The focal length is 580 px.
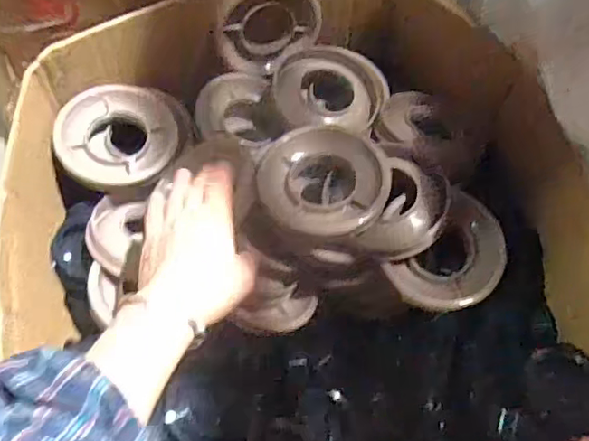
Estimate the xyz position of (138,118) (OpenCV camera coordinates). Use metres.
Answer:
(-0.172, -0.112, 0.639)

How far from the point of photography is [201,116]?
665mm

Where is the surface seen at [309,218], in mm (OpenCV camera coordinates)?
(15, -2, 550)

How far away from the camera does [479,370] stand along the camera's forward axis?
59.2 centimetres

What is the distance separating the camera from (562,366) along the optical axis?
1.839ft

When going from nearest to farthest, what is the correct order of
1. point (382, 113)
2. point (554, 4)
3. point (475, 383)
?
point (554, 4) < point (475, 383) < point (382, 113)

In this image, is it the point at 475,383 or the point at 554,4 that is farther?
the point at 475,383

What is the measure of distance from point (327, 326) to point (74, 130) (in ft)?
1.141

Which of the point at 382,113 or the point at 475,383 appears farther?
the point at 382,113

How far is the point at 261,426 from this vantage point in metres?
0.579

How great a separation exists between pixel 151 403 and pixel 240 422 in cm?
25.2

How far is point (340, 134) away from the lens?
58.3 cm

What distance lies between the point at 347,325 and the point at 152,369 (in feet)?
1.075

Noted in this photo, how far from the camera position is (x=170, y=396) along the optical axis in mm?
569

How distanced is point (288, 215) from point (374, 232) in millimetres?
95

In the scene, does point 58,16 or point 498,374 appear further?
point 58,16

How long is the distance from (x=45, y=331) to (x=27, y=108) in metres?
0.215

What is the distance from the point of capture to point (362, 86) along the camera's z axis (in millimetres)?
691

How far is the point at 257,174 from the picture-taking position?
1.857 ft

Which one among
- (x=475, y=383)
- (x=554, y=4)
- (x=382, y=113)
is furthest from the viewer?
(x=382, y=113)

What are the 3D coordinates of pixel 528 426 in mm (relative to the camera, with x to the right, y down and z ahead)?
(225, 197, 555)

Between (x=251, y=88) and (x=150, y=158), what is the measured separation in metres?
0.164

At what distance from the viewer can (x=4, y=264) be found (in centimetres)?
48.3
